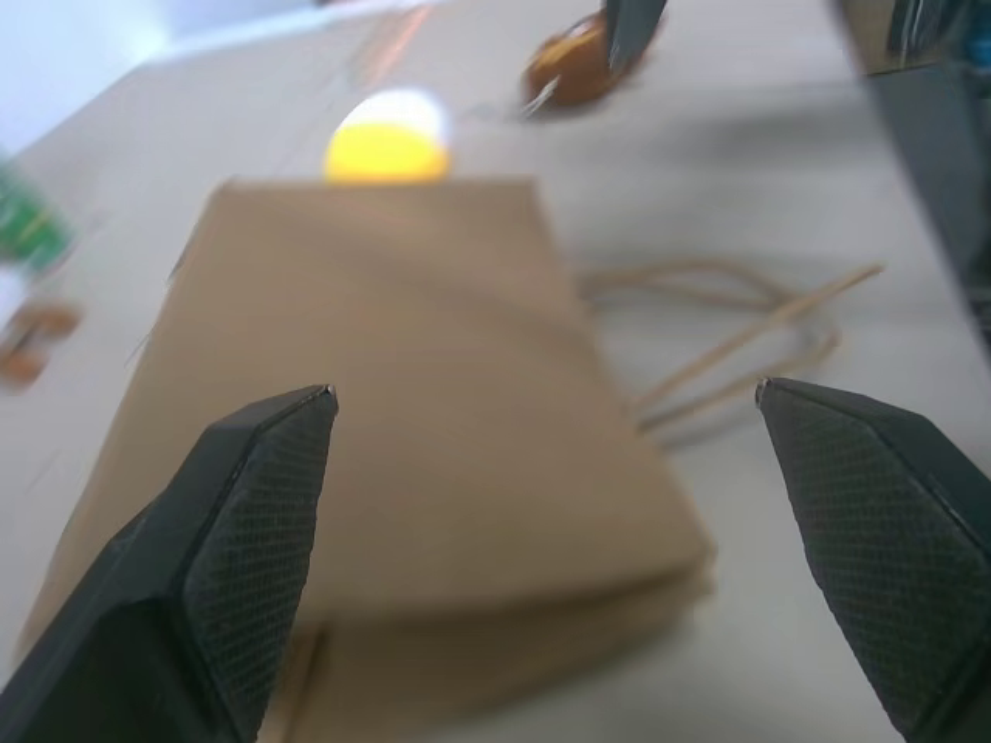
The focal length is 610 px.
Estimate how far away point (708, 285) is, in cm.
25.1
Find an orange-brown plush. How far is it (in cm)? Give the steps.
Location: (569, 58)
Endpoints: (551, 39), (601, 96)
Size in the image = sqrt((601 - 551)^2 + (96 - 39)^2) = 76 px
Actual size ≈ 4.8 cm
Distance = focal length * actual size / size in the image = 610 * 4.8 / 76 = 38.5 cm
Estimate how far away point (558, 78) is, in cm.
39.0
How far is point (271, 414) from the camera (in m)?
0.08
